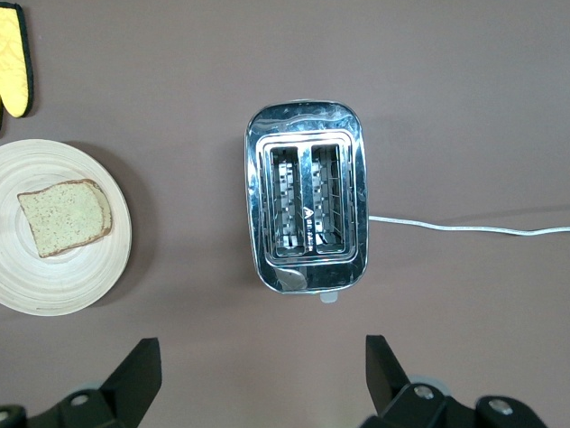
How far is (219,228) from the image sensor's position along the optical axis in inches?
24.68

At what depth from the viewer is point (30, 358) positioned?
646 mm

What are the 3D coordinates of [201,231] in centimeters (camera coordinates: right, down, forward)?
(-15.0, 3.2, 62.8)

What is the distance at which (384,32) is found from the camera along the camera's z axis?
23.56 inches

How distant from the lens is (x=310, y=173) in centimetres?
44.6

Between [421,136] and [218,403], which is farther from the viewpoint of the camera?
[218,403]

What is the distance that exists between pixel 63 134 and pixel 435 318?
0.748 m

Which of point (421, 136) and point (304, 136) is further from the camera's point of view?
point (421, 136)

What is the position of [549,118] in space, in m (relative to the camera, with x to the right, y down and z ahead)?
(0.471, -0.169, 0.613)

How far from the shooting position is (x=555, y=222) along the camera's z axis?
24.81 inches

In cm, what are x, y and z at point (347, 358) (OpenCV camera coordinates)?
(11.8, 27.2, 65.1)

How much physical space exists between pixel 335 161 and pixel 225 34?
0.327 m

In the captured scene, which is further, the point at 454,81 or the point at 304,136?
the point at 454,81

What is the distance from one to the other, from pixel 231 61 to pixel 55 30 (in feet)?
0.997

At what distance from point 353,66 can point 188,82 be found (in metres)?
0.287

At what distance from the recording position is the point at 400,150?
2.025ft

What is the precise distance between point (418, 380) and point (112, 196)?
25.45 inches

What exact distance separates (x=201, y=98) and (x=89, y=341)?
1.611 feet

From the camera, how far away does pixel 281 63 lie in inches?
23.68

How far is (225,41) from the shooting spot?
59.7 cm

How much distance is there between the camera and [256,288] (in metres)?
0.637
